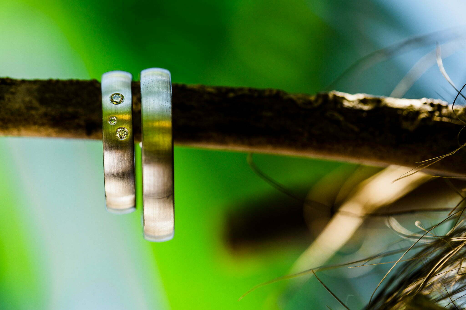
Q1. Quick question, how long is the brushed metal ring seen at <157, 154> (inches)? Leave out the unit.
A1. 0.9

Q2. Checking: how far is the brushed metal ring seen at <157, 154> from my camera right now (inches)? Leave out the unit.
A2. 1.7

